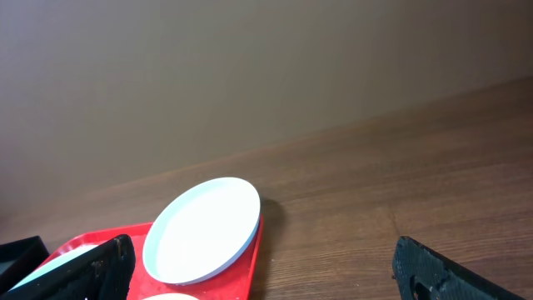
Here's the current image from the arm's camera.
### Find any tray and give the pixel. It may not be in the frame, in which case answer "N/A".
(242, 284)

